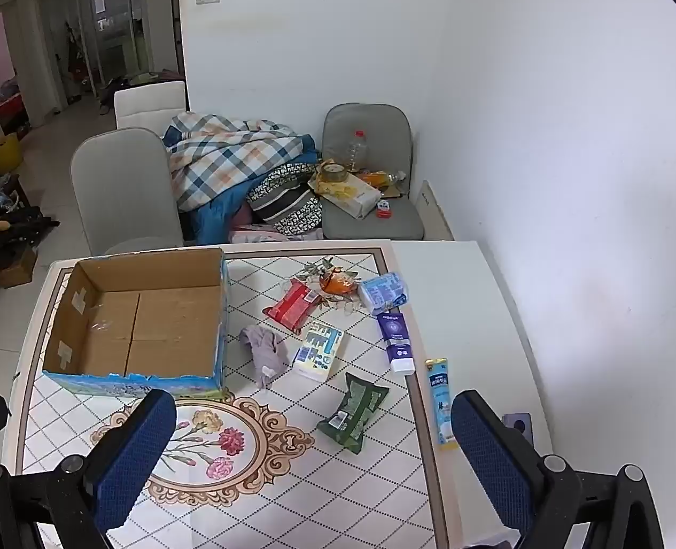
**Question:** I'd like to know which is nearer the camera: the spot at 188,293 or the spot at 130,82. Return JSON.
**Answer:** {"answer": "spot at 188,293"}

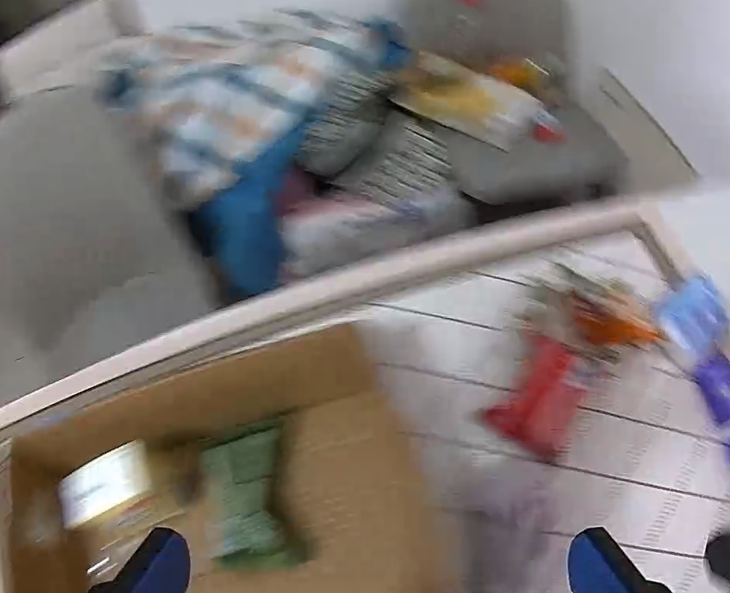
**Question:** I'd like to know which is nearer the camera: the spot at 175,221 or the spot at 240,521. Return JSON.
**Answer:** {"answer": "spot at 240,521"}

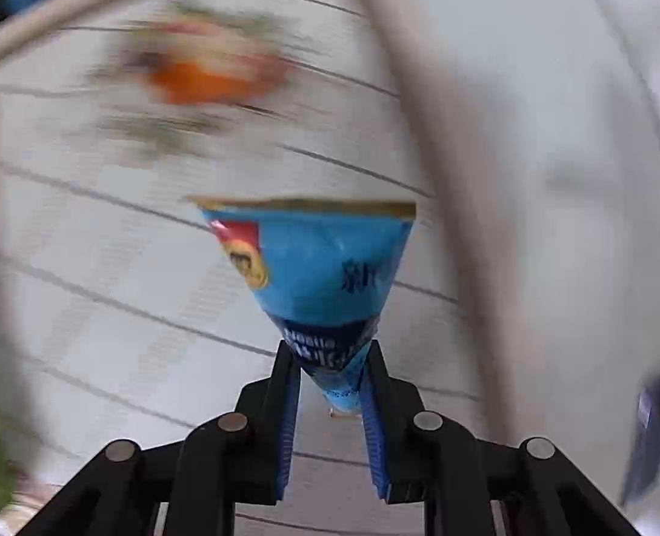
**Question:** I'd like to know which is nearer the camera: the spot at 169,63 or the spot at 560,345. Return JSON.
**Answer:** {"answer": "spot at 169,63"}

